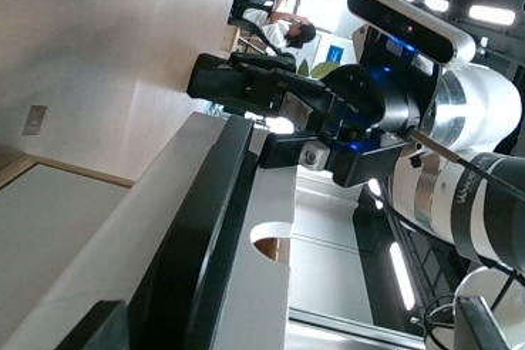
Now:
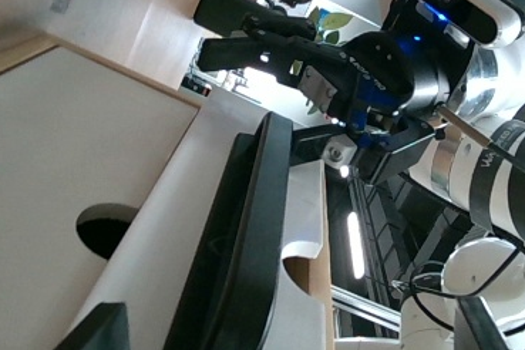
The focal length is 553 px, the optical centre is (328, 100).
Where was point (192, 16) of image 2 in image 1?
[186, 90]
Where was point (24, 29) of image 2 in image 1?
[1, 155]
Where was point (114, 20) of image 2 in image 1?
[97, 118]
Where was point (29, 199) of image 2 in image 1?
[0, 319]
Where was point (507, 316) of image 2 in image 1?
[514, 339]
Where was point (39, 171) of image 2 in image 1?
[11, 290]
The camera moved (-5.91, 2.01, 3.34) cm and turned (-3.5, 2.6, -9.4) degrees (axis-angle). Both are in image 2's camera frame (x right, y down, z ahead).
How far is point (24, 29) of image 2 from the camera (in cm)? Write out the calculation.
In image 1: (1, 155)
Lens distortion: small
With the camera's turn undone = (1, 155) rotated by (3.5, -2.6, 9.4) degrees = (-35, 65)
Parallax in x = -35 - 24 = -59 px
Pixels from centre = -35 - 328 = -363 px
Depth = (focal length × move right - pixels from centre × move ahead) / parallax = (553 × (-5.91) - (-363) × 3.34) / (-59) = (-3268.23 - (-1212.42)) / (-59) = -2055.81 / (-59) = 34.8 cm
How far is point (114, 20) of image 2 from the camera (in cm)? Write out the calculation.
In image 1: (97, 118)
Lens distortion: small
With the camera's turn undone = (97, 118) rotated by (3.5, -2.6, 9.4) degrees = (70, 43)
Parallax in x = 70 - 114 = -44 px
Pixels from centre = 70 - 328 = -258 px
Depth = (focal length × move right - pixels from centre × move ahead) / parallax = (553 × (-5.91) - (-258) × 3.34) / (-44) = (-3268.23 - (-861.72)) / (-44) = -2406.51 / (-44) = 54.7 cm
